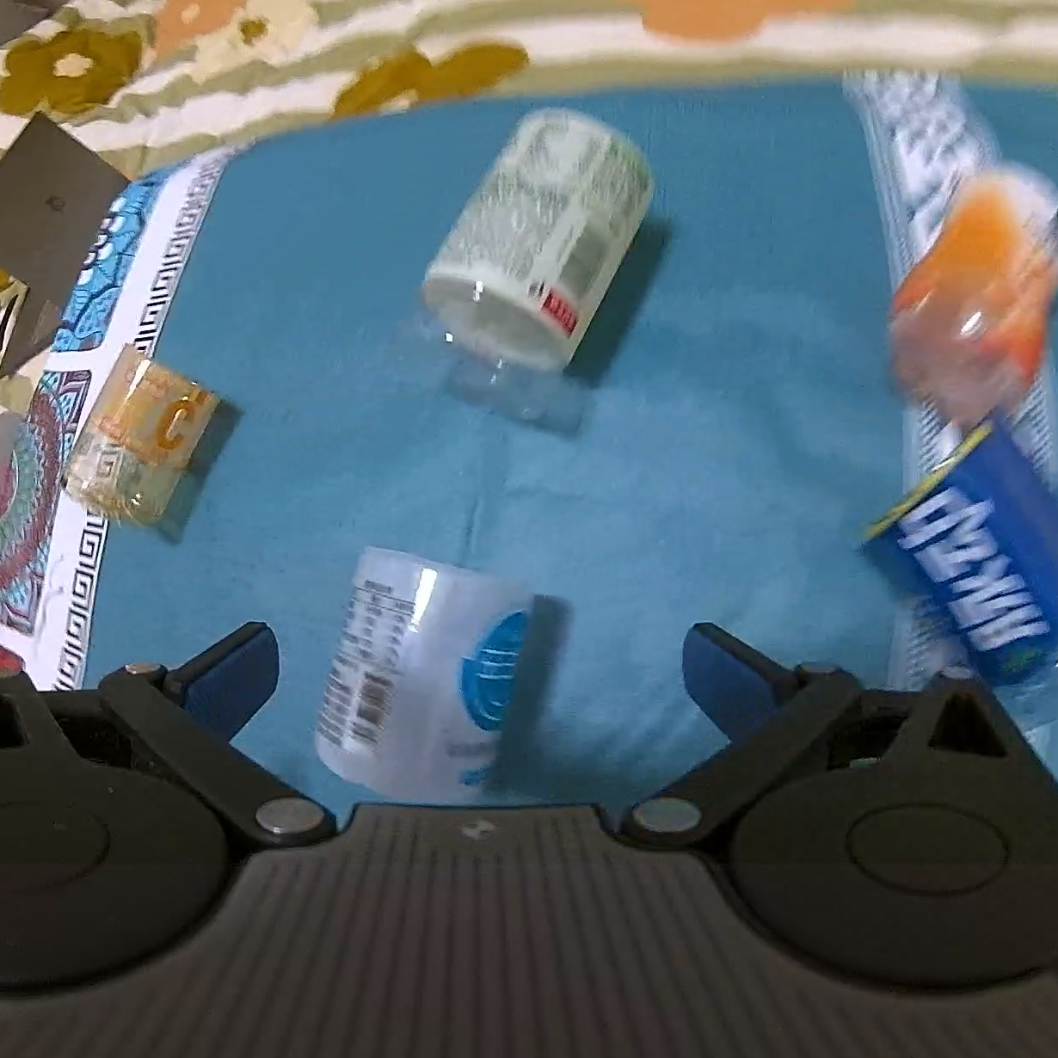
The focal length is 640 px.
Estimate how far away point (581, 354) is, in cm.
25.2
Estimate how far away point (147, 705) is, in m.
0.076
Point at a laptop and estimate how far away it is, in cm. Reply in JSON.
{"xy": [38, 210], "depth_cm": 63.3}
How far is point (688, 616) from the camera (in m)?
0.214
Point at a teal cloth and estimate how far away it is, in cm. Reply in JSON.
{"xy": [726, 474], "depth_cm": 22.1}
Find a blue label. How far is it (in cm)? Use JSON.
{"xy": [488, 676], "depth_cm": 18.7}
